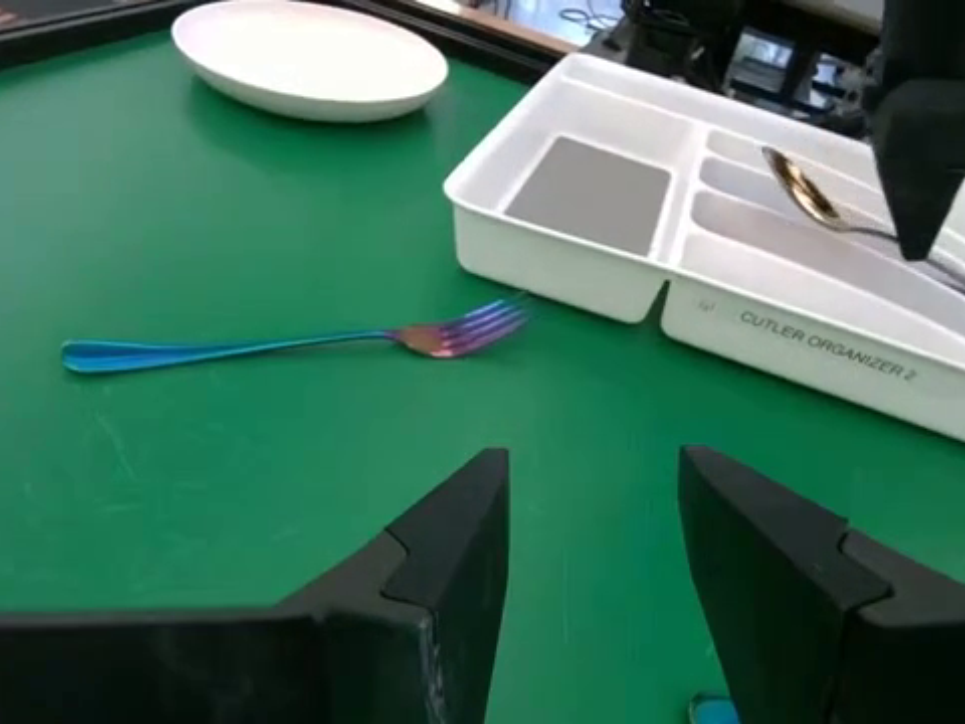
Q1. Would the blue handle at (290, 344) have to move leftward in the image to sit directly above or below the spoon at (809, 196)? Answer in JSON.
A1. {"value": "no"}

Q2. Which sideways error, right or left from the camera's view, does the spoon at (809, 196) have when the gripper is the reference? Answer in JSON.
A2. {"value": "right"}

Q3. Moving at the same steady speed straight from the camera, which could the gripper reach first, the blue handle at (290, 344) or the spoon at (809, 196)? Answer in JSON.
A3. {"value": "the blue handle"}

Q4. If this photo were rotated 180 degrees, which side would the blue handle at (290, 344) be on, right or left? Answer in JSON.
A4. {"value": "right"}

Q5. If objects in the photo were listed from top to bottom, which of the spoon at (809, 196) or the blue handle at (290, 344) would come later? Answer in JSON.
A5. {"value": "the blue handle"}

